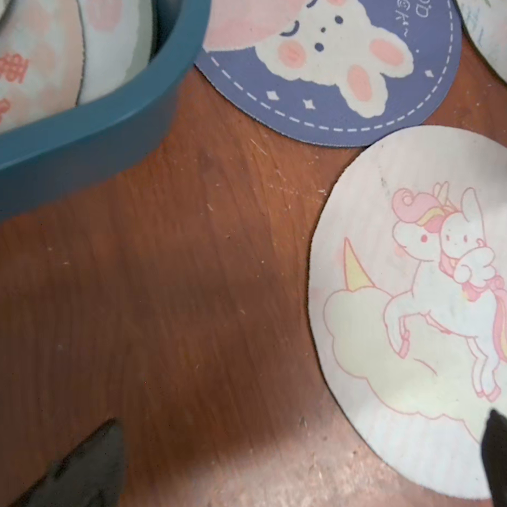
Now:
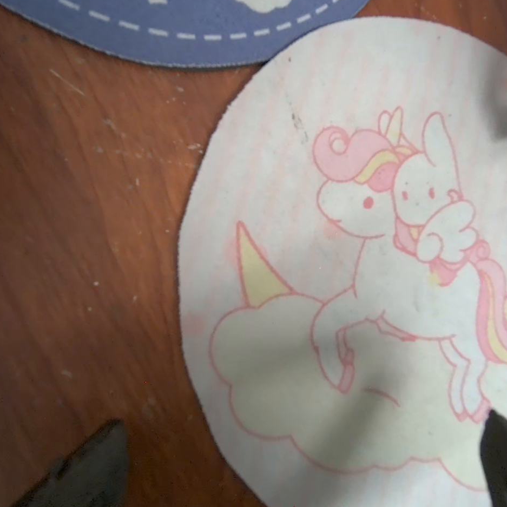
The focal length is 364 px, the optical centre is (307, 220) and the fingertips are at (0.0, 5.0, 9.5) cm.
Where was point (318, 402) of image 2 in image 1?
[385, 360]
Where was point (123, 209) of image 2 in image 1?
[280, 221]
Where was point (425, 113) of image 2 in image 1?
[463, 187]
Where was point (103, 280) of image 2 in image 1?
[266, 260]
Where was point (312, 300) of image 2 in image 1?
[385, 294]
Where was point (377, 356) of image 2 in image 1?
[424, 339]
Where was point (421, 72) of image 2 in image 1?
[462, 161]
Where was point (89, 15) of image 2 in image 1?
[275, 112]
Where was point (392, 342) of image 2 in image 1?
[434, 331]
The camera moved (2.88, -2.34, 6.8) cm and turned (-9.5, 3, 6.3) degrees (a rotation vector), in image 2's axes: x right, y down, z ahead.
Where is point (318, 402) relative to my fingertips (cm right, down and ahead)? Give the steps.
Match in image 1: (385, 360)
Lens distortion: small
With the camera's turn undone = (385, 360) rotated by (9.5, -3, -6.3) degrees = (373, 286)
Shift in y = 286 - 402 = -116 px
Pixels from centre = 286 - 220 = 66 px
Depth = (focal length · move down - pixels from centre · move ahead) / shift = (364 · (-2.34) - 66 · 6.8) / (-116) = (-851.76 - 448.8) / (-116) = -1300.56 / (-116) = 11.2 cm
Right of the camera ≈ 0.4 cm
Down from the camera ≈ 5.2 cm
Offset = (right, down, depth) - fingertips = (0.4, 5.2, 11.2) - (0.0, 5.0, 9.5) = (0.4, 0.2, 1.7) cm
Is that point where the fingertips would close? maybe
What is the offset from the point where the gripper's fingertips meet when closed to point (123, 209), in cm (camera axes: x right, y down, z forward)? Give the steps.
Match in image 1: (280, 221)
Lens distortion: small
With the camera's turn undone = (280, 221) rotated by (9.5, -3, -6.3) degrees = (257, 164)
Shift in x = 257 - 123 = 134 px
Pixels from centre = 257 - 307 = -50 px
Depth = (focal length · move right - pixels from centre · move ahead) / shift = (364 · 2.88 - (-50) · 6.8) / 134 = (1048.32 - (-340)) / 134 = 1388.32 / 134 = 10.4 cm
Right of the camera = (x - centre x) · depth / focal length = (123 - 307) · 10.4 / 364 = -5.3 cm
Down from the camera = (y - centre y) · depth / focal length = (209 - 220) · 10.4 / 364 = -0.3 cm
Offset = (right, down, depth) - fingertips = (-5.3, -0.3, 10.4) - (0.0, 5.0, 9.5) = (-5.3, -5.3, 0.9) cm
Is that point where the fingertips would close? no
